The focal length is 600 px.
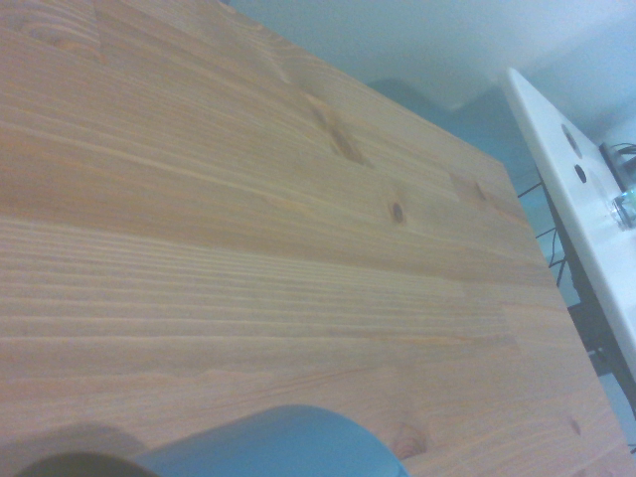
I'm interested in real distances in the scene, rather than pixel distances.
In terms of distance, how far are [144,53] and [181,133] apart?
4.2cm

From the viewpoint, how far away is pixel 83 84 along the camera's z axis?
24.0cm

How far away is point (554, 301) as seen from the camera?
1.925 ft

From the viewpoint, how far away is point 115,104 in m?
0.25

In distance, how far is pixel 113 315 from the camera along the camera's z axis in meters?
0.20

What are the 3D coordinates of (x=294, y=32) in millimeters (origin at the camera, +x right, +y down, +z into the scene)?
(-25, -258, 730)

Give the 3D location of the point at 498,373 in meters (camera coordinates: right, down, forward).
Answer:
(0.126, 0.088, 0.416)

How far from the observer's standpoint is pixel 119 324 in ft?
0.67

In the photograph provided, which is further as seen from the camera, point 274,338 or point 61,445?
point 274,338

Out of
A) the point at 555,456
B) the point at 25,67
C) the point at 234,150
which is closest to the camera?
the point at 25,67

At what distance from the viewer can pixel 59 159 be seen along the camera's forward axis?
0.21 meters

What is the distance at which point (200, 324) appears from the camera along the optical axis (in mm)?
230

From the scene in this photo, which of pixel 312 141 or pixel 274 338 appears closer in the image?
pixel 274 338

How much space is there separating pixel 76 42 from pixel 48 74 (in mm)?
26

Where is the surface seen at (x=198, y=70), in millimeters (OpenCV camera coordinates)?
(-59, -89, 305)

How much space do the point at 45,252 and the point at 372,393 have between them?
16.8 cm

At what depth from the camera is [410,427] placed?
1.008 ft

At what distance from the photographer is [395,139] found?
0.46 m

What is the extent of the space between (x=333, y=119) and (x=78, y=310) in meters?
0.24

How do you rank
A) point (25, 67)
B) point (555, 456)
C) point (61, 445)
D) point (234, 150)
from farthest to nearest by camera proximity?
point (555, 456) > point (234, 150) > point (25, 67) > point (61, 445)

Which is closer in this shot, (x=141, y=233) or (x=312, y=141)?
(x=141, y=233)

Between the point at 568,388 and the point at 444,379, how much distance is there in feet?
0.70

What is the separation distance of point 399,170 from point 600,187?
80.6cm
